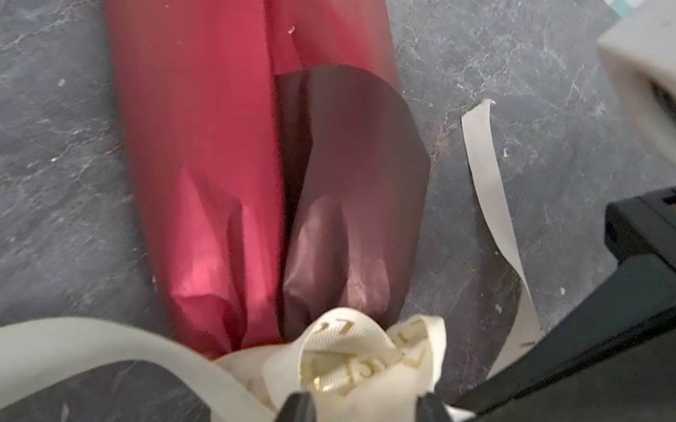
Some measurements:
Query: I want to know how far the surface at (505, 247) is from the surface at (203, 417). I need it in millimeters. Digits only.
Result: 174
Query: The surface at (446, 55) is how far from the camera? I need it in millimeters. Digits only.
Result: 317
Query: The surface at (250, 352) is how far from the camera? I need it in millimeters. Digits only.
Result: 130
